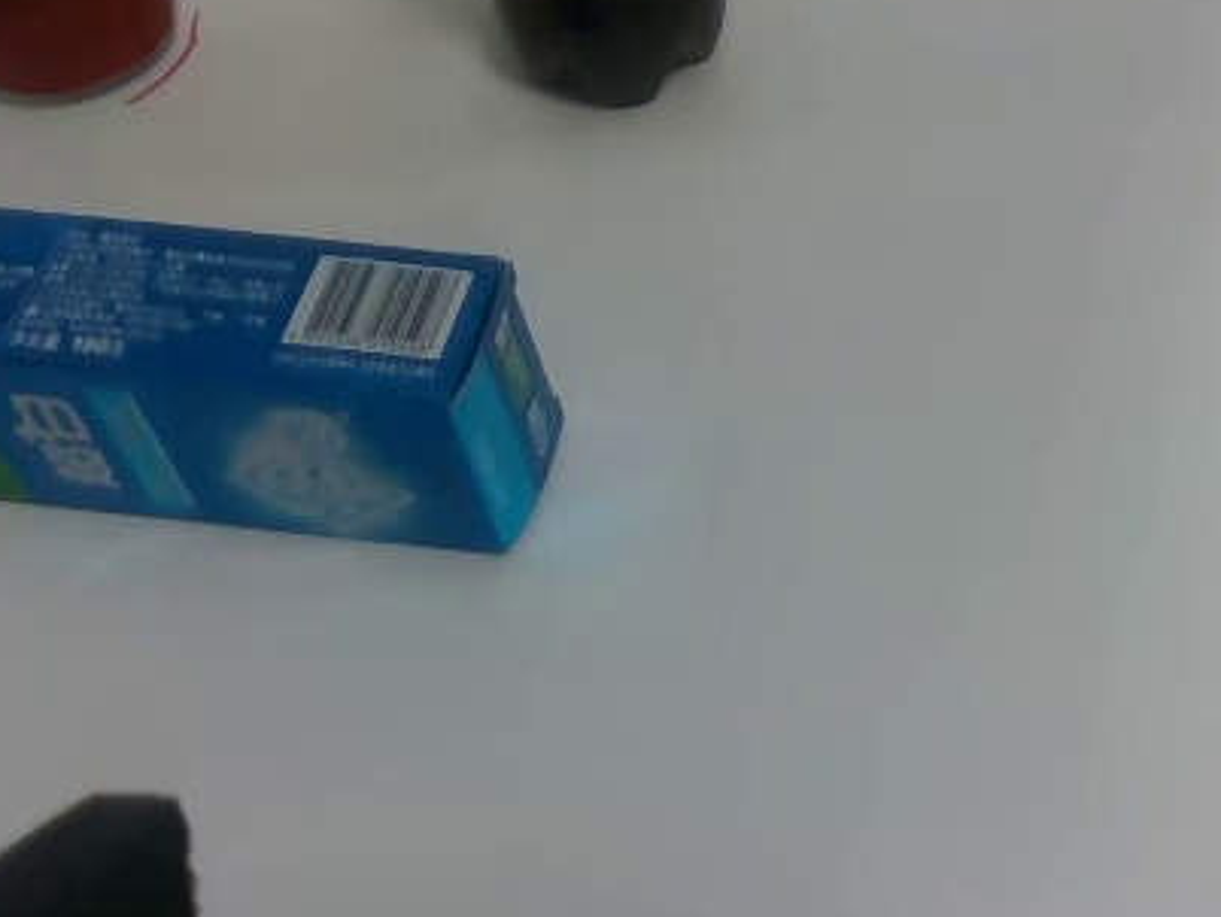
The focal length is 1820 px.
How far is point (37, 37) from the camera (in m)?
0.495
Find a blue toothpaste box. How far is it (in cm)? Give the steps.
Pixel: (104, 365)
Endpoints: (216, 521), (245, 234)
Span in pixels = sqrt((245 - 216)^2 + (521 - 234)^2) = 288 px
Real span ≈ 6.8 cm
Depth = focal length * real span / span in pixels = 1820 * 6.8 / 288 = 43.0 cm
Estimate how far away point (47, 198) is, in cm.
50.0
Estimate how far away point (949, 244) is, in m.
0.480
